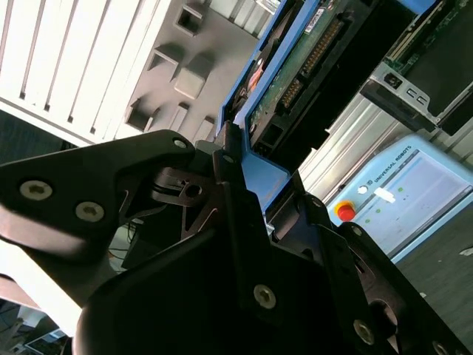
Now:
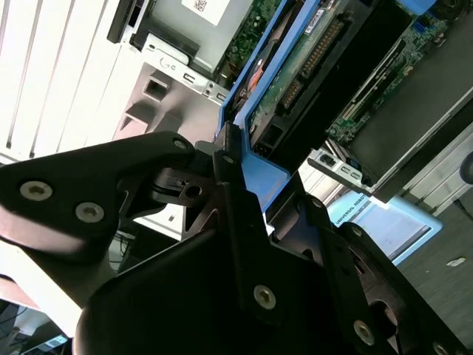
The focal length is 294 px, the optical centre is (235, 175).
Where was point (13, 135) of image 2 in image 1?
[27, 84]
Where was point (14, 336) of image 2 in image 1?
[17, 328]
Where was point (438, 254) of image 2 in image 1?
[451, 243]
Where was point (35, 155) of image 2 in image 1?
[51, 107]
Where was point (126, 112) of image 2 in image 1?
[155, 48]
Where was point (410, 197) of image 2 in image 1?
[453, 155]
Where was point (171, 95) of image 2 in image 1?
[203, 34]
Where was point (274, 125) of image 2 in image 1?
moved
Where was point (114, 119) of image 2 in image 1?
[138, 63]
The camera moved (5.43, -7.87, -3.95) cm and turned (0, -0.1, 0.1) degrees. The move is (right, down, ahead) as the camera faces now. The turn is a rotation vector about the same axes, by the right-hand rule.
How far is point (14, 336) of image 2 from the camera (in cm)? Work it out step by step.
Same point in image 1: (17, 328)
Lens distortion: small
Corrected for the turn = (17, 328) rotated by (0, 0.1, -0.1) degrees = (18, 328)
Parallax in y = 328 - 336 = -8 px, too small to triangulate
Estimated depth: about 199.4 cm
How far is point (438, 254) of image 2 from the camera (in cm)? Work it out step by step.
Same point in image 1: (451, 243)
Lens distortion: small
Corrected for the turn = (451, 243) rotated by (0, 0.1, -0.1) degrees = (452, 243)
Parallax in x = 452 - 438 = 14 px
Pixels from centre = 452 - 235 = 217 px
Depth = (focal length * move right - pixels from centre * move ahead) / parallax = (294 * 5.43 - 217 * (-3.95)) / 14 = (1596.42 - (-857.15)) / 14 = 2453.57 / 14 = 175.3 cm
